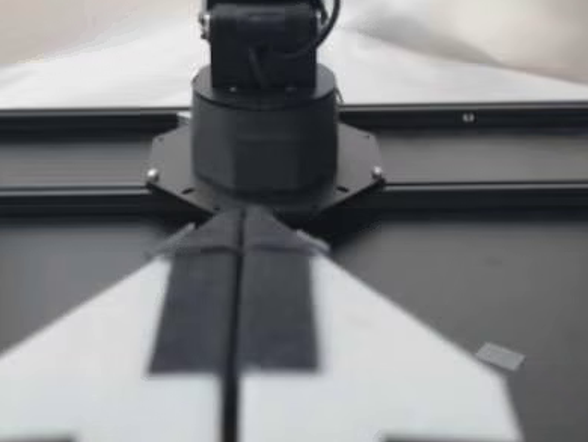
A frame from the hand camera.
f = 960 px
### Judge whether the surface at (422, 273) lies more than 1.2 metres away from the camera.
no

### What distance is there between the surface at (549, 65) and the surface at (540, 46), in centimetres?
2.6 centimetres

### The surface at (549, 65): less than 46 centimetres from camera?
no

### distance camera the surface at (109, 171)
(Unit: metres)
0.908 metres

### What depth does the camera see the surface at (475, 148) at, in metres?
0.962 metres

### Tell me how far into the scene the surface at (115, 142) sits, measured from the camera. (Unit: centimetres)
96.7 centimetres

